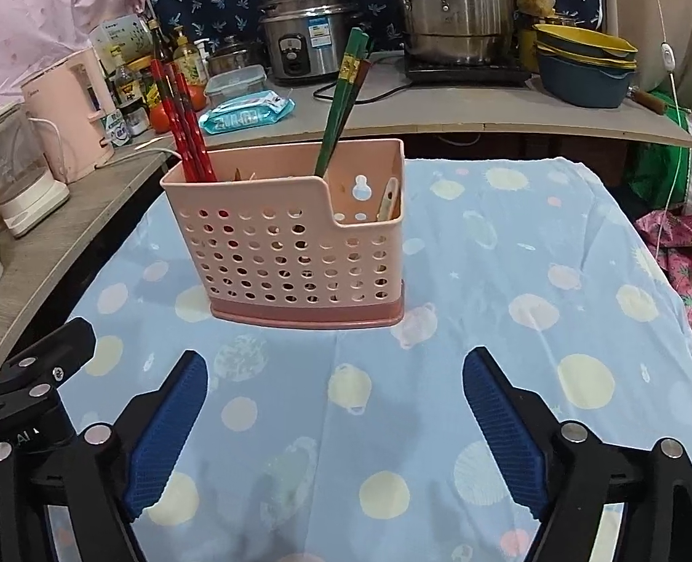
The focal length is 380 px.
Tell me the depth offset from the spot at pixel (461, 209) to the spot at pixel (571, 35).
Around 194 mm
Tell me the depth offset from the spot at pixel (599, 419) to the spot at pixel (632, 245).
Around 127 mm
Tell me the depth offset from the spot at pixel (263, 318) to the spot at pixel (33, 78).
Around 112 mm
